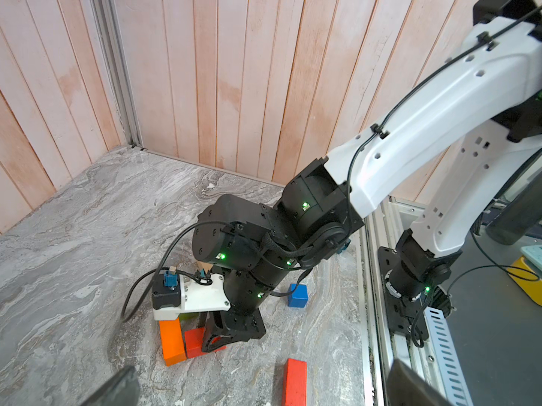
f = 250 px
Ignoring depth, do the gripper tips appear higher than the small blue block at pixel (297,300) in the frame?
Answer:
no
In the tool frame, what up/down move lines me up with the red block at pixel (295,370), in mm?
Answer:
246 mm down
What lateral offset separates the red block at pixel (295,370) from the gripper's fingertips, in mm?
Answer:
48 mm right
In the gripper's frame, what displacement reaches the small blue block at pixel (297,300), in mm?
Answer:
63 mm right / 221 mm down / 285 mm forward
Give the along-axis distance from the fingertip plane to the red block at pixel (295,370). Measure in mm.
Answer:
about 176 mm
